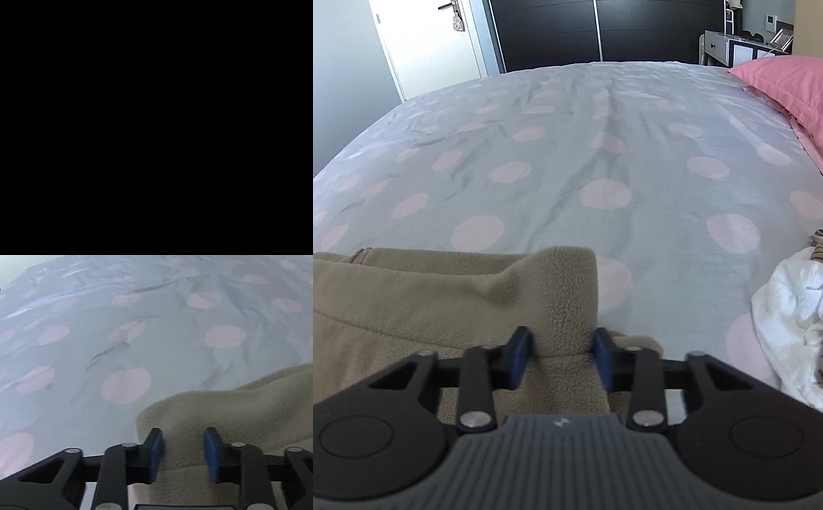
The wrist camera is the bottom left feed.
> the camera and the bed at (149, 297) less than 0.4m apart? Write 1 for yes and 0 for no.
0
> distance from camera to the point at (119, 485)? Give it in m. A rough figure will do.
0.07m
> Does the point at (194, 333) lie beyond 0.7m of the camera? Write 1 for yes and 0 for no.
0
> Does the point at (108, 294) sit beyond the 0.3m mark from the camera? Write 1 for yes and 0 for no.
1
> Which sits in front relative to the camera, the point at (45, 293) or the point at (216, 323)?
the point at (216, 323)
